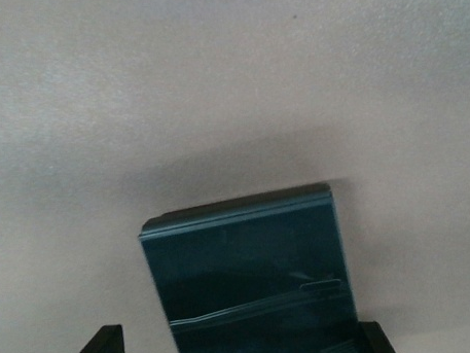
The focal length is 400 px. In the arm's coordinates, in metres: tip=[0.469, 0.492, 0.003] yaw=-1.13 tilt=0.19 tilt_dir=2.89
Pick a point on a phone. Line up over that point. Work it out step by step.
Phone: at (256, 292)
Spot straight below the gripper: (241, 330)
Error right in the image ≈ 0.008 m
Error up in the image ≈ 0.024 m
Image right, in the arm's axes = (cos(yaw), sin(yaw)) = (cos(-1.13), sin(-1.13)) = (0.427, -0.904)
Image up, in the arm's axes = (-sin(yaw), cos(yaw)) = (0.904, 0.427)
Move = error right × image right + error up × image up = 0.008 × (0.427, -0.904) + 0.024 × (0.904, 0.427) = (0.025, 0.003) m
Goal = tip + move = (0.469, 0.492) + (0.025, 0.003) = (0.494, 0.495) m
Distance to move = √(0.025² + 0.003²) = 0.025 m
Lined up before the move (within 0.02 m)? 0.025 ≥ 0.02, so no
